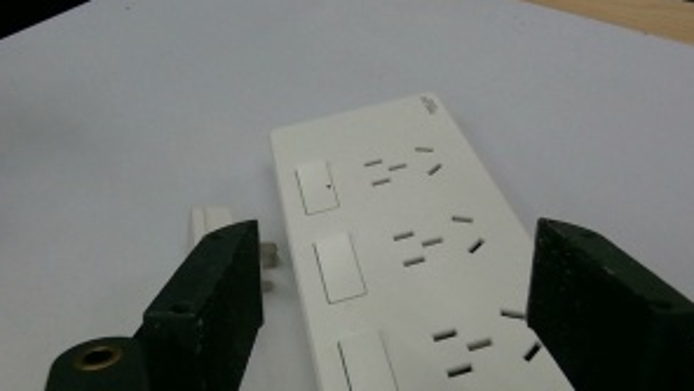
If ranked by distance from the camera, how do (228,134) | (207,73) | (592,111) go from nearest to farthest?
(592,111) → (228,134) → (207,73)

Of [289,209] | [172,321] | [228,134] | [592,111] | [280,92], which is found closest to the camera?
[172,321]

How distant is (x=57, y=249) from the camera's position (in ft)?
0.799

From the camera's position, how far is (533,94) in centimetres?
28.2

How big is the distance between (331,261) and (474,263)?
5.1 centimetres

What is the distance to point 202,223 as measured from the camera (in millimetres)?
193

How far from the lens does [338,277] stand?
0.588ft

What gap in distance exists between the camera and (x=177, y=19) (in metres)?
0.411

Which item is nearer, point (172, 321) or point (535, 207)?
point (172, 321)

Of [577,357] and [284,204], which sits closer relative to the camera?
[577,357]

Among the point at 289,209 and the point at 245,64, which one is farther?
the point at 245,64

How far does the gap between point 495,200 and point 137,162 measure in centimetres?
19.6

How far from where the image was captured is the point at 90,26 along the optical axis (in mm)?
424

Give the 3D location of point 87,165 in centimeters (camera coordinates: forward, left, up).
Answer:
(28.9, 14.6, 1.7)

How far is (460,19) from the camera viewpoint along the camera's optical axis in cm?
35.1

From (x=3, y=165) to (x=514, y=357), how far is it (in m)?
0.300

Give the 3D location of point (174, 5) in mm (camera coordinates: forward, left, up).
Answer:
(431, 142, 157)

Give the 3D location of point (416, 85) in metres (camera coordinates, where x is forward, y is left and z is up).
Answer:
(0.302, -0.041, 0.064)

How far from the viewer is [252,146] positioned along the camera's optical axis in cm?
28.2

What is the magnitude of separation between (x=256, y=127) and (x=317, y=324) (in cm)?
15.5

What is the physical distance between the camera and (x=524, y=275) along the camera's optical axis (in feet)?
0.560

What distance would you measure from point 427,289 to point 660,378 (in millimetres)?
105

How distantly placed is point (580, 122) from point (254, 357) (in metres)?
0.195
